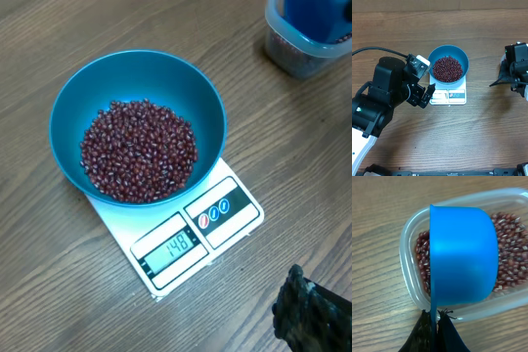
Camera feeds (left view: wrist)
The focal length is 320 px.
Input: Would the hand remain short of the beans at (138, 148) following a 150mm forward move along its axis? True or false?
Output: true
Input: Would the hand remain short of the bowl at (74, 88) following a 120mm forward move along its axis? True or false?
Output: true
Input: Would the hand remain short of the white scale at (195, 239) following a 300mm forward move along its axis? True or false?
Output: false
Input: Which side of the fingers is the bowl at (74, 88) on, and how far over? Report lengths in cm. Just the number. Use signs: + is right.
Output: -5.9
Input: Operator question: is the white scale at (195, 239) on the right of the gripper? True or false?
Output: true
